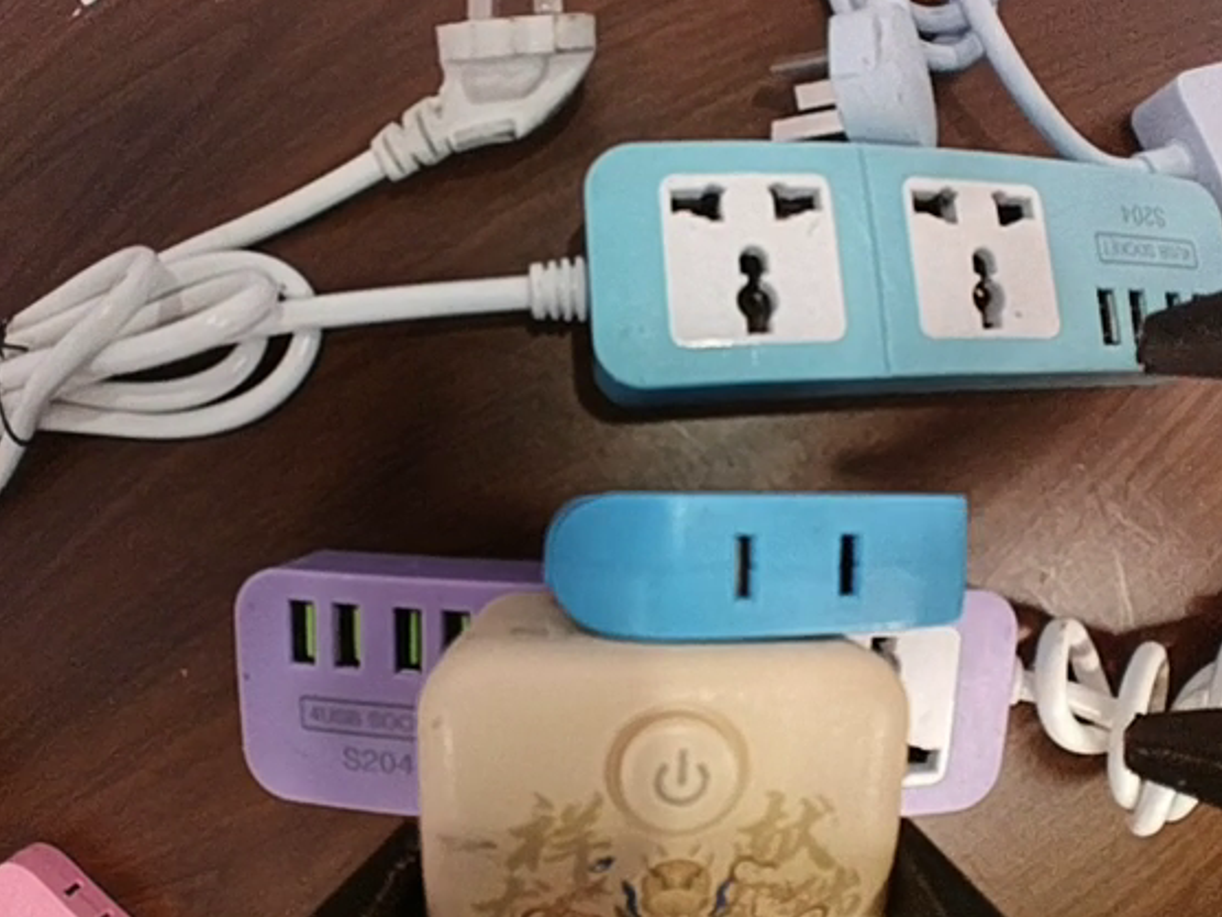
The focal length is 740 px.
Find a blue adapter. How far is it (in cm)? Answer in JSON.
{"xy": [759, 568], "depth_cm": 8.0}
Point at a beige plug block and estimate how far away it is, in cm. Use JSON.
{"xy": [664, 808], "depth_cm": 7.3}
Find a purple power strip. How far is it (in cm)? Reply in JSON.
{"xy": [343, 678], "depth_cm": 13.0}
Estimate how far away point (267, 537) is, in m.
0.16
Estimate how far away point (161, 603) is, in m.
0.16
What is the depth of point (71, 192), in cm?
15.4
